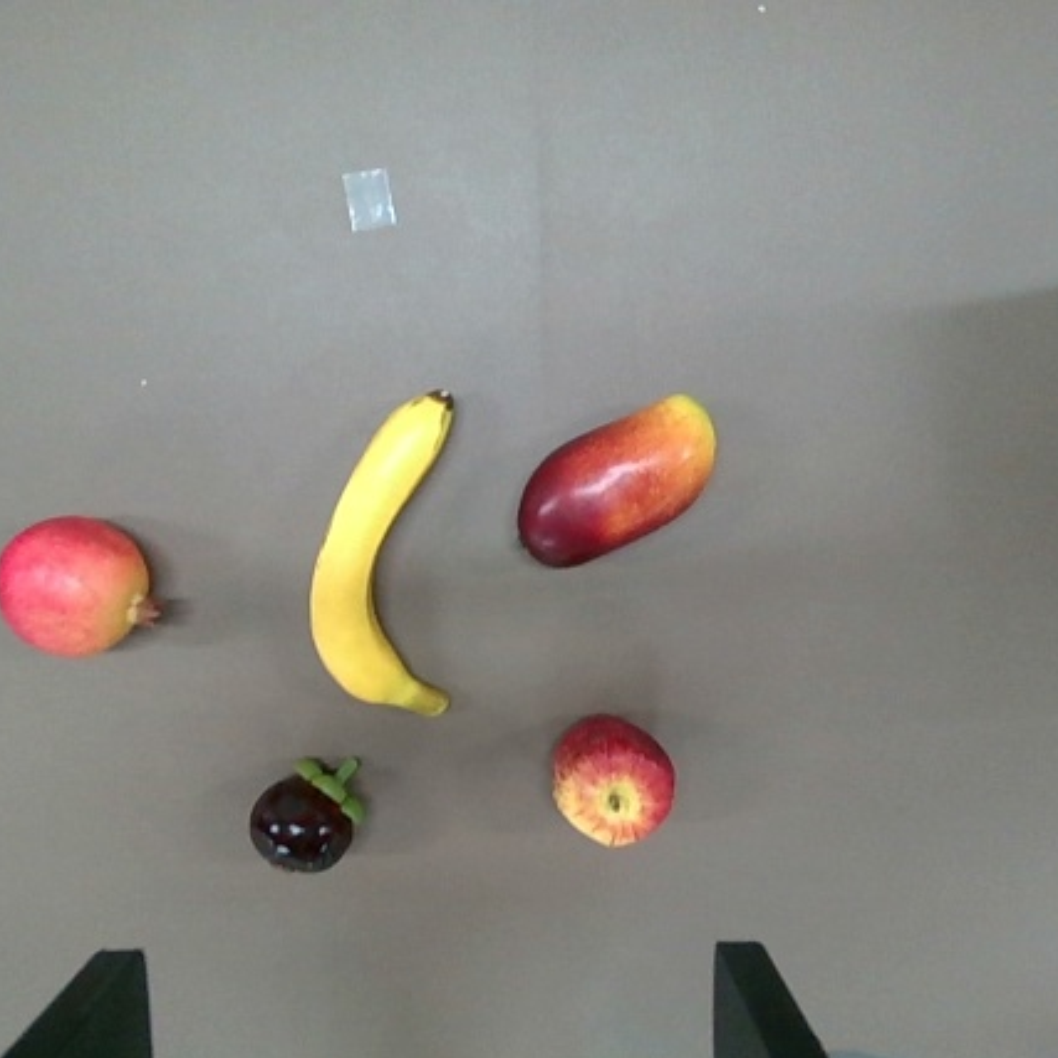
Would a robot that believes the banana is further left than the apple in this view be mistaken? no
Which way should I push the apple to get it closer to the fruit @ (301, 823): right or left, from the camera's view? left
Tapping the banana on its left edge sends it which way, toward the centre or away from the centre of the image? toward the centre
